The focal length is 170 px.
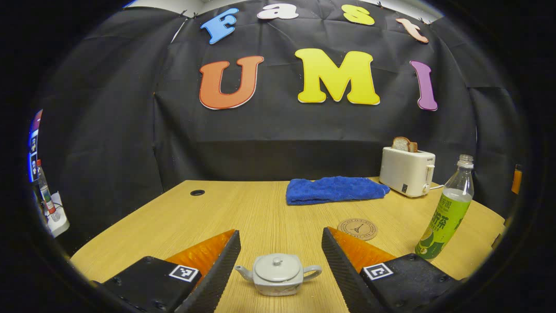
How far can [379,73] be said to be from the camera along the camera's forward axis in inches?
20.96

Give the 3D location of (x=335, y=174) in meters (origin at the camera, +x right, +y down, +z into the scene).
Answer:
(0.222, 0.078, 0.612)

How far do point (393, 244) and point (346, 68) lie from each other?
0.698m

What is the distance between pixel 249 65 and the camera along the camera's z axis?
0.627 metres

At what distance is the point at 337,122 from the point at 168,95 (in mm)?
798

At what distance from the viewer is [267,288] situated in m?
0.120

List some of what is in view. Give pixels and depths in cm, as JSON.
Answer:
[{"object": "lidded teapot", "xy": [278, 274], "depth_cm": 12.8}, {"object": "toaster", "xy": [407, 171], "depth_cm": 39.6}, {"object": "coaster", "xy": [358, 228], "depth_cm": 28.3}, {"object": "worktop", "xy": [259, 208], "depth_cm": 41.6}]

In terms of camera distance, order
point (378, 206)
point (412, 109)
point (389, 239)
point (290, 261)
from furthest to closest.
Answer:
point (412, 109), point (378, 206), point (389, 239), point (290, 261)

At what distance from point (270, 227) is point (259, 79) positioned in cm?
61.9

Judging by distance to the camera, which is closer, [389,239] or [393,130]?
[389,239]

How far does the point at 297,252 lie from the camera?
0.237 metres

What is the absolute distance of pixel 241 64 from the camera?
24.85 inches

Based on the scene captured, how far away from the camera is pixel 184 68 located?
0.643 m

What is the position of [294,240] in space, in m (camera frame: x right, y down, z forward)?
(0.032, 0.178, 0.273)

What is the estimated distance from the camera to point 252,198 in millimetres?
487

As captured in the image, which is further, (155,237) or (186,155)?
(186,155)

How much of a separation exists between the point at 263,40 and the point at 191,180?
82.6cm

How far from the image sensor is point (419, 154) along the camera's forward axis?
0.369 meters
